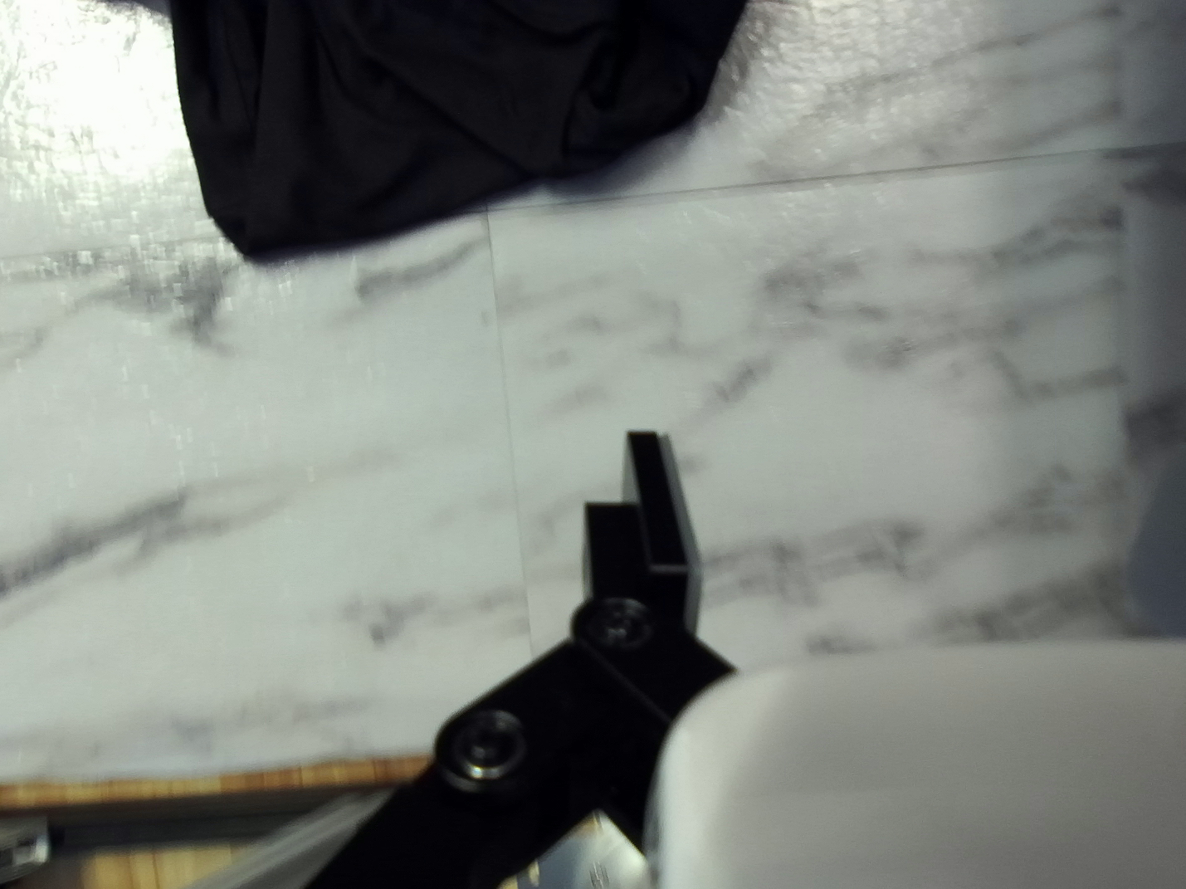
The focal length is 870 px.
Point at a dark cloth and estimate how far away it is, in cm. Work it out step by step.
Location: (378, 110)
Edges: (187, 127), (675, 127)
Apparent size = 675 - 187 = 488 px
Actual size ≈ 23.2 cm
Depth = focal length · actual size / apparent size = 870 · 23.2 / 488 = 41.4 cm
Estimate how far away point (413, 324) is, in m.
0.434
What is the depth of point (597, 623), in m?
0.106
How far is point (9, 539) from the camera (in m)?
0.453
